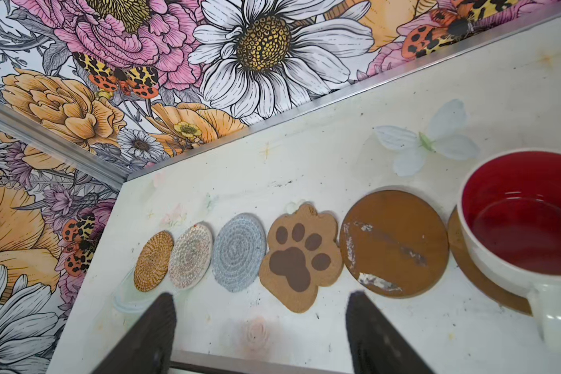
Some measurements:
1. In the left-right direction, how far is the red-inside mug at pixel [548, 215] from the fingers? Report lengths in millimetres.
Right by 244 mm.
2. How far from the camera would you say the red-inside mug at pixel [548, 215] is? Report lengths in millimetres.
224 mm.
